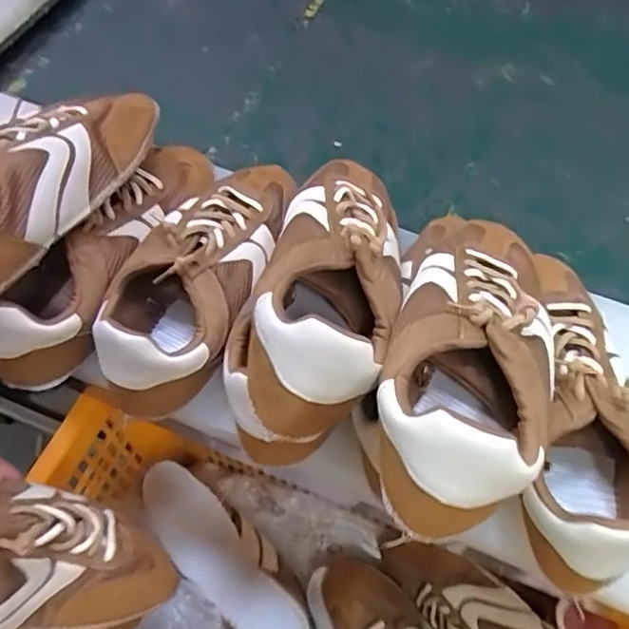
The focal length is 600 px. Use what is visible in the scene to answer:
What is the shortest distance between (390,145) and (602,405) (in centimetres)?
37.5

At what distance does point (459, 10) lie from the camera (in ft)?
2.48

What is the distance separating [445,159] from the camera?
0.65 meters

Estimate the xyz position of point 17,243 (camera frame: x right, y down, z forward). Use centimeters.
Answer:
(-19.7, -4.7, 39.7)

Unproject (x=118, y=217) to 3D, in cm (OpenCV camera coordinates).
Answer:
(-15.9, -7.9, 48.4)

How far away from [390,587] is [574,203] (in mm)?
466

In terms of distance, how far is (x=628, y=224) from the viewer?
2.040ft

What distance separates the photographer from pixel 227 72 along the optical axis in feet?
2.38

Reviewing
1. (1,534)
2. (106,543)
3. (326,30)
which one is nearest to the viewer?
(1,534)

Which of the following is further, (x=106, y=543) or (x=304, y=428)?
(x=106, y=543)

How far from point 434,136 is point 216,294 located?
1.163 ft

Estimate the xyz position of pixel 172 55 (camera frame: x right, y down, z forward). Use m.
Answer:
(-0.176, -0.321, 0.741)

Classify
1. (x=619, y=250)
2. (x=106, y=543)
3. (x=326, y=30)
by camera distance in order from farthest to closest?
(x=326, y=30) > (x=619, y=250) > (x=106, y=543)

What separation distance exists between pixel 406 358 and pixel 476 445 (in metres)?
0.07

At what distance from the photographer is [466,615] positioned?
0.63 m

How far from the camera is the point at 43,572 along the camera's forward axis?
429 millimetres

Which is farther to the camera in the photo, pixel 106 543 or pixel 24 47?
pixel 24 47

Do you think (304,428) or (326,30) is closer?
(304,428)

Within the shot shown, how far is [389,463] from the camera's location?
0.33 m

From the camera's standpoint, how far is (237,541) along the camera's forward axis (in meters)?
0.70

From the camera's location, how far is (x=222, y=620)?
2.098 feet

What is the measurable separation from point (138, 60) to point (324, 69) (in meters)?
0.23

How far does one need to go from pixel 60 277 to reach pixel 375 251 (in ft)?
0.92
